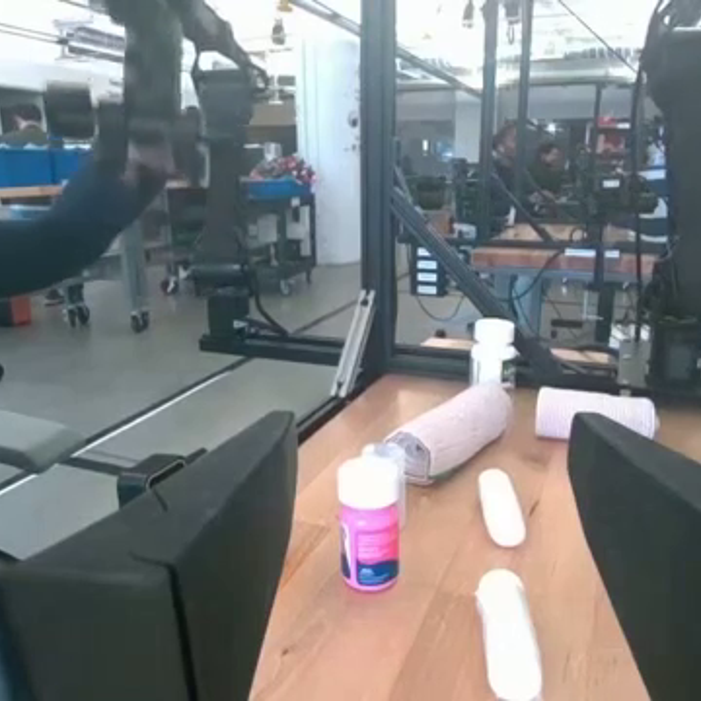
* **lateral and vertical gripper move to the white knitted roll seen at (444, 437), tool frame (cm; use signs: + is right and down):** +4.9, +19.8
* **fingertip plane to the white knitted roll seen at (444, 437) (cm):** 36.7
